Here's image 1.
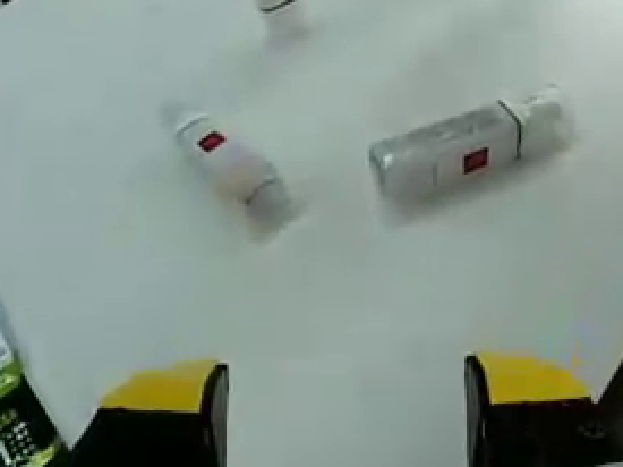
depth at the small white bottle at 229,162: 26.7 cm
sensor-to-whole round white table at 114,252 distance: 27.9 cm
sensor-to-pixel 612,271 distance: 20.0 cm
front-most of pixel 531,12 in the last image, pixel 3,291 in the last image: pixel 3,291 in the last image
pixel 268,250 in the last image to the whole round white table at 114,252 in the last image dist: 10.1 cm
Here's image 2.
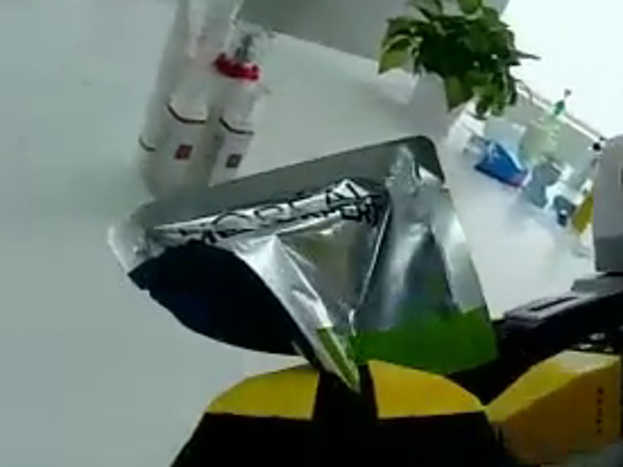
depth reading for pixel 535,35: 220.6 cm
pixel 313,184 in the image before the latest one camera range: 28.1 cm
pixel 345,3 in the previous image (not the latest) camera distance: 42.2 cm
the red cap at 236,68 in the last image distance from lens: 40.2 cm
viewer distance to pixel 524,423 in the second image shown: 9.8 cm
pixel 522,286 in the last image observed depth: 58.5 cm
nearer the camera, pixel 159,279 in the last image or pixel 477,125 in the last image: pixel 159,279 in the last image
